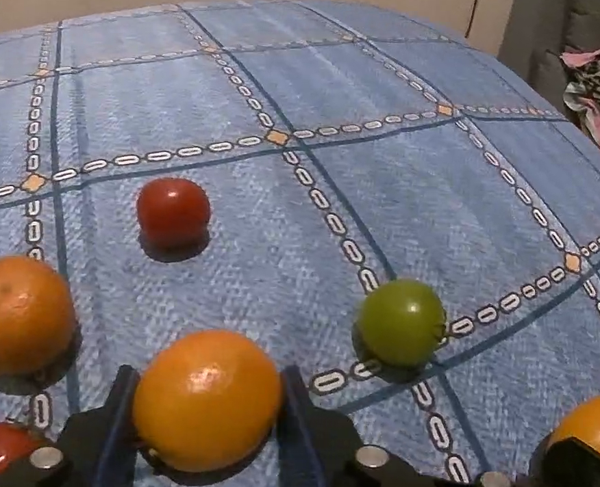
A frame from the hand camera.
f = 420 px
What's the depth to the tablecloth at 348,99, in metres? 0.263 metres
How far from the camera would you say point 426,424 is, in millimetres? 131 millimetres
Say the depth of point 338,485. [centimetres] 7.1 centimetres
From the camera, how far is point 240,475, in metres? 0.108 metres
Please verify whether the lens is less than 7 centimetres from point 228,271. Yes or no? no
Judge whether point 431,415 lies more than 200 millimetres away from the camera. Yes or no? no
